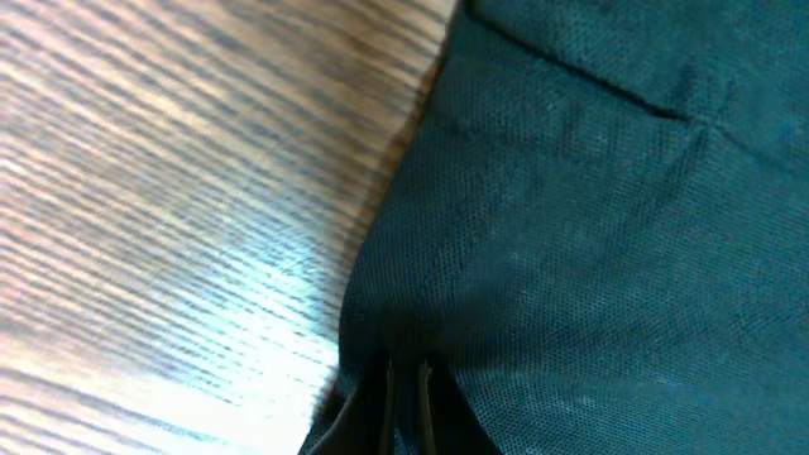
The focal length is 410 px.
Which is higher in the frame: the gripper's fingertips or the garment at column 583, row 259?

the garment at column 583, row 259

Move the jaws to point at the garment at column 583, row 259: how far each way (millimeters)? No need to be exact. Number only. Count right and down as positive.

40, -26

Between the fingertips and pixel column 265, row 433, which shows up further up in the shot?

the fingertips

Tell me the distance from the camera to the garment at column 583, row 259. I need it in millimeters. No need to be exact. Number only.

91

